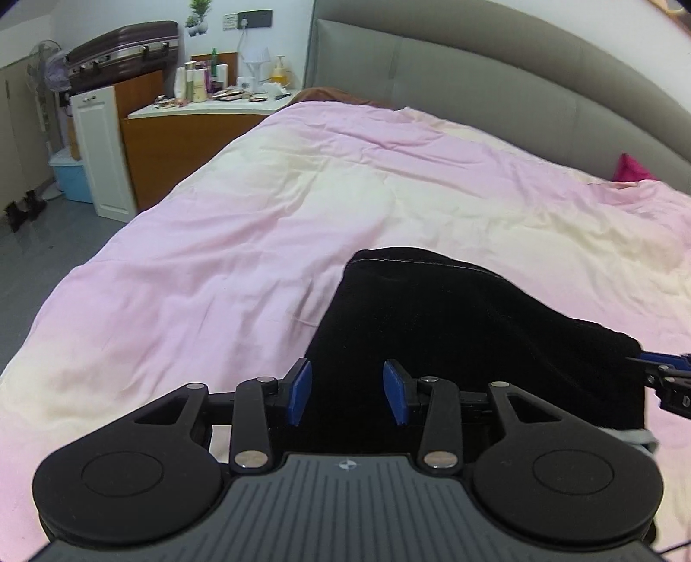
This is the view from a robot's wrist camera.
**Question:** Which sits further from the lens, the surface at (593, 153) or the surface at (111, 316)?
**Answer:** the surface at (593, 153)

**Question:** does the camera sit more than 600mm from the surface at (256, 346)
(yes/no)
**Answer:** no

**Question:** Compare the depth of the surface at (566, 269) and the surface at (521, 411); which is closer to the camera?
**Answer:** the surface at (521, 411)

